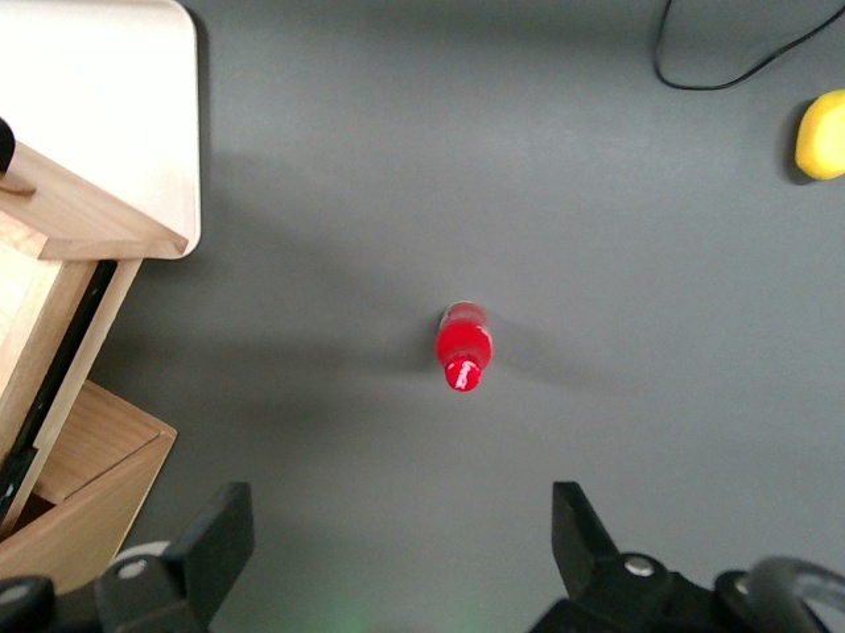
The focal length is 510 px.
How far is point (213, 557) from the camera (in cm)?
11.7
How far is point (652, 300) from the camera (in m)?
0.559
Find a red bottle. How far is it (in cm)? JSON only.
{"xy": [464, 350], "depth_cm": 41.4}
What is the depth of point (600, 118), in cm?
52.7
